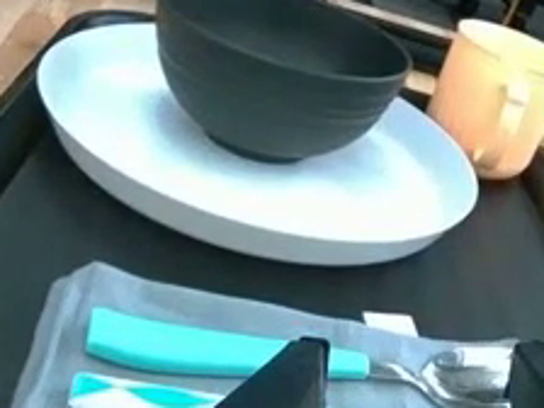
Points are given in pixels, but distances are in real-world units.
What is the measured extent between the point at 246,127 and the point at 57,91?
0.336 ft

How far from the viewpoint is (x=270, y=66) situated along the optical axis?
400mm

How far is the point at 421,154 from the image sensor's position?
20.22 inches

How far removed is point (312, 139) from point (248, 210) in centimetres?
5.4

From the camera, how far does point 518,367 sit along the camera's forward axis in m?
0.096

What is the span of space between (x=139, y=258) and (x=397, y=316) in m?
0.125

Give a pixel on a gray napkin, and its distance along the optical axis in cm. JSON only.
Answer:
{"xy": [44, 399], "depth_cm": 28.4}

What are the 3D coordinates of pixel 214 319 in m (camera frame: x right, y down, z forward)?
(-0.023, 0.049, 0.340)

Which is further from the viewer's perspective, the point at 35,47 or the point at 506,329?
the point at 35,47

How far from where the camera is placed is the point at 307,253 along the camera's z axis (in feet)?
1.258

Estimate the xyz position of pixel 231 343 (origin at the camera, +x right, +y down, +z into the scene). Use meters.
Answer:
(-0.016, 0.058, 0.327)

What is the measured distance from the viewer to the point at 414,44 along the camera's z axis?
2.512 feet

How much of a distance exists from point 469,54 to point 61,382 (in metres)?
0.351

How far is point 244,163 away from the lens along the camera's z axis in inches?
18.30

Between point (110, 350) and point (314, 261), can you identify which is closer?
point (110, 350)

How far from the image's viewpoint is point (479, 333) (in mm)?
388

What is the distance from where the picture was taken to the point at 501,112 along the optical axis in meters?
0.516

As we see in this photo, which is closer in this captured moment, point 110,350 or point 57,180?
point 110,350
